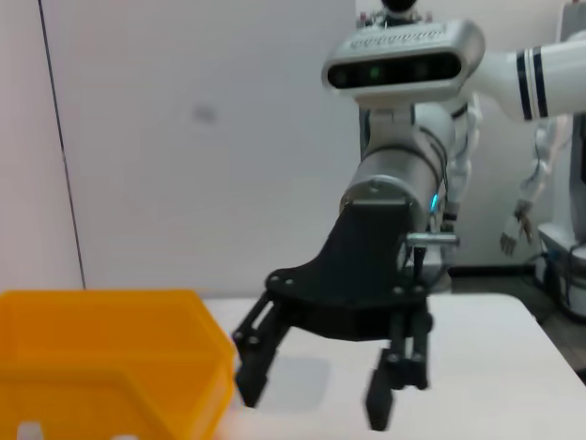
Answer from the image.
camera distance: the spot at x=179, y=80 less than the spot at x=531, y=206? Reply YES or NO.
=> YES.
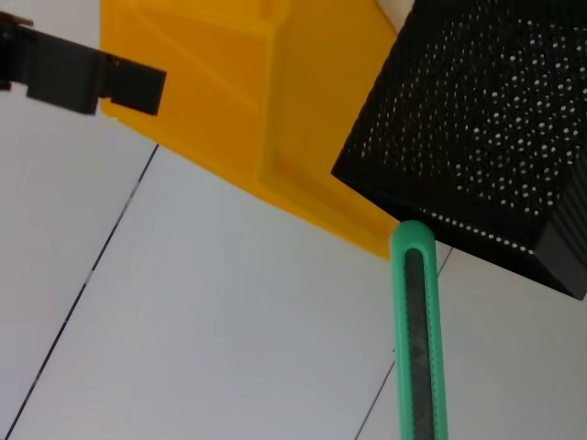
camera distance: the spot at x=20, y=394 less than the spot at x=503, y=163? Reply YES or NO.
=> NO.
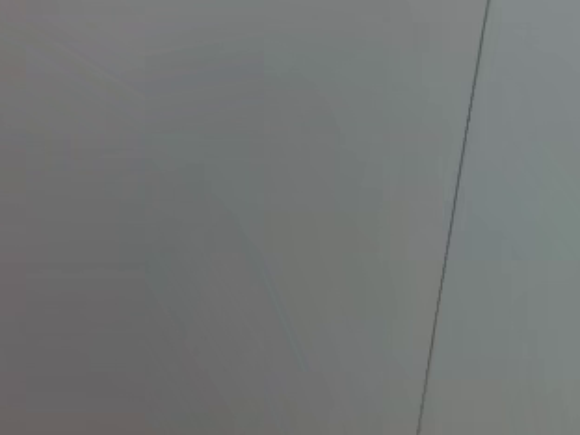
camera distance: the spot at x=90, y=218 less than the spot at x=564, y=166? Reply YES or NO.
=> YES.
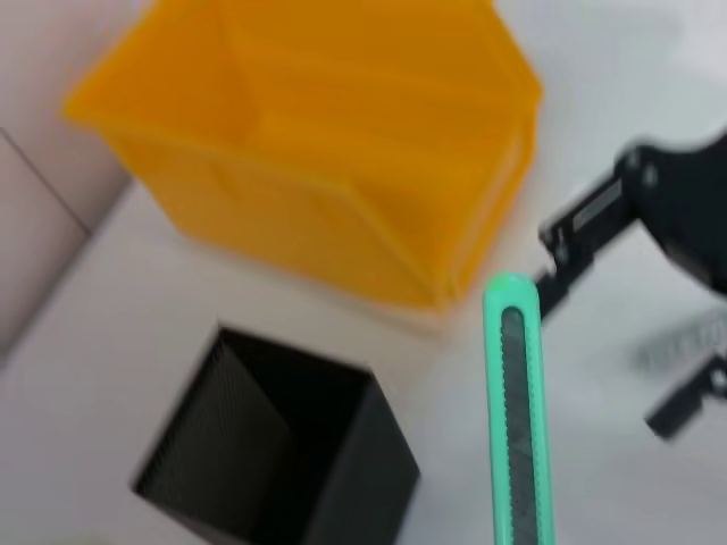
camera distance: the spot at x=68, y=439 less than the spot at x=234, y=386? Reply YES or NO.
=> NO.
